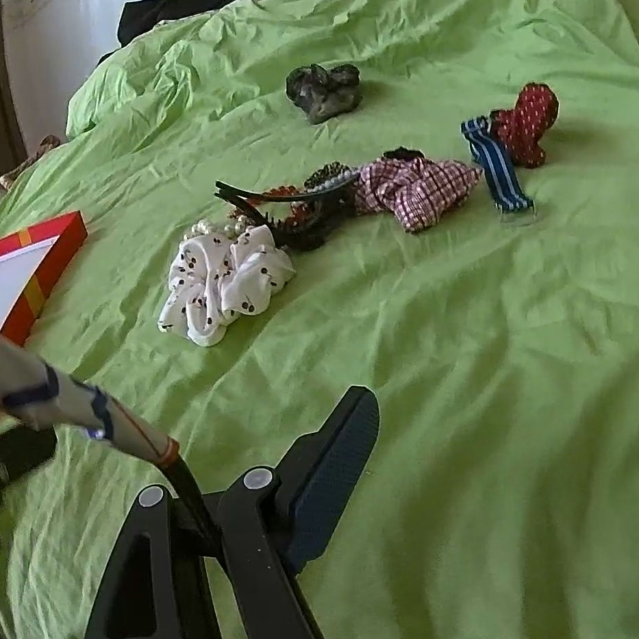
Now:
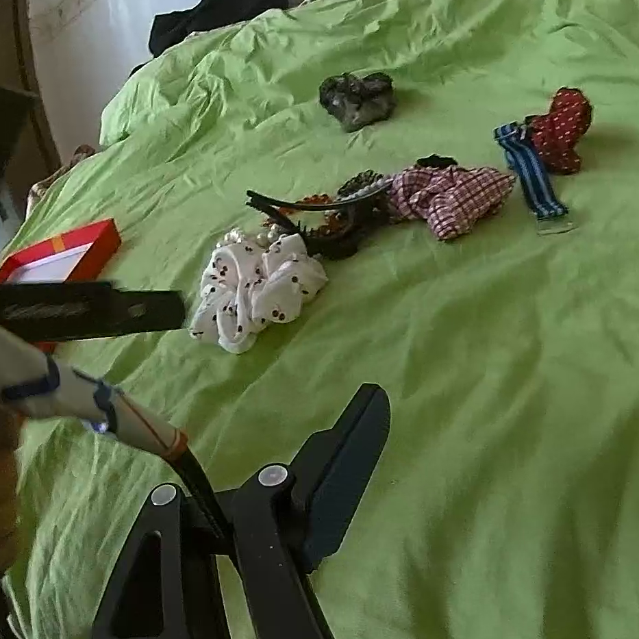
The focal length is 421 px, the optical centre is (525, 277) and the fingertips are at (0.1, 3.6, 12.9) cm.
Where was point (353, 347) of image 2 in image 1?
[322, 339]
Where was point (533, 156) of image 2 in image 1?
[499, 150]
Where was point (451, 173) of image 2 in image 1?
[418, 166]
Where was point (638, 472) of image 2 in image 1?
[608, 458]
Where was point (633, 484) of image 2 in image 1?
[603, 469]
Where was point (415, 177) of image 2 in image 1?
[382, 169]
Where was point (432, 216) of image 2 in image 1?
[399, 208]
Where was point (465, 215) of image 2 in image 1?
[432, 206]
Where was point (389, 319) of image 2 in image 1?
[357, 311]
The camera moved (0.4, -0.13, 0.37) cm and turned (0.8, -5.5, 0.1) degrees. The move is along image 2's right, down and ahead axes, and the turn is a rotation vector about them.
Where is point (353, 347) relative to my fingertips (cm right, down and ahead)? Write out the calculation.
Match in image 1: (322, 339)
Lens distortion: too large to triangulate
Depth ≈ 19.6 cm
Right of the camera ≈ -8.6 cm
Down from the camera ≈ 3.5 cm
Offset = (right, down, depth) − fingertips = (-8.6, 3.5, 19.6) − (0.1, 3.6, 12.9) = (-8.7, -0.1, 6.7) cm
Between the fingers? no
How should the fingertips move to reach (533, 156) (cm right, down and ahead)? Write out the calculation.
Match in image 1: (499, 150)
Lens distortion: small
Corrected for the turn = (499, 150) rotated by (-0.8, 5.5, -0.1) degrees = (539, 157)
Shift in x = 539 − 533 = 6 px, too small to triangulate
Depth ≈ 31.2 cm
Right of the camera ≈ 0.7 cm
Down from the camera ≈ -9.2 cm
Offset = (right, down, depth) − fingertips = (0.7, -9.2, 31.2) − (0.1, 3.6, 12.9) = (0.6, -12.8, 18.3) cm
Between the fingers? no
